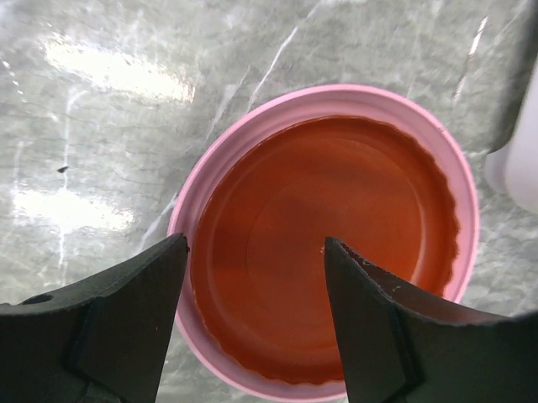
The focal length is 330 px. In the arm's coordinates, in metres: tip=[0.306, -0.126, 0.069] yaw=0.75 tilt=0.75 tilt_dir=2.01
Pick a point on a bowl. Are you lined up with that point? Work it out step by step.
Bowl: at (311, 104)
Going straight down, the gripper lands at: (234, 217)
Error right in the picture ≈ 0.041 m
Error up in the picture ≈ 0.066 m
Picture right, in the arm's axes = (cos(yaw), sin(yaw)) = (cos(0.75), sin(0.75)) = (0.732, 0.682)
Picture up, in the arm's axes = (-sin(yaw), cos(yaw)) = (-0.682, 0.732)
Move = error right * picture right + error up * picture up = 0.041 * (0.732, 0.682) + 0.066 * (-0.682, 0.732) = (-0.015, 0.076) m
Goal = tip + move = (0.306, -0.126) + (-0.015, 0.076) = (0.291, -0.050) m
Length of the move = sqrt((-0.015)^2 + 0.076^2) = 0.077 m
Lined up (within 0.02 m)? 0.077 >= 0.02, so no
